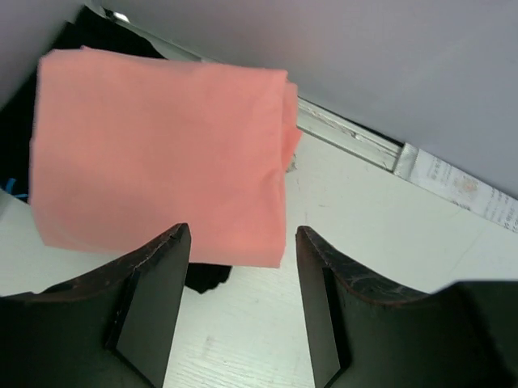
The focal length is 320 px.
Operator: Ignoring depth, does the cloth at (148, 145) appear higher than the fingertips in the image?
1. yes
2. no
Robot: 1.
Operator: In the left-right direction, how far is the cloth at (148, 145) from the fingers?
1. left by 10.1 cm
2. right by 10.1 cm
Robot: 1.
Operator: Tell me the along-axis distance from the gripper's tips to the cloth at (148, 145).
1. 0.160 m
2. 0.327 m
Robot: 1.
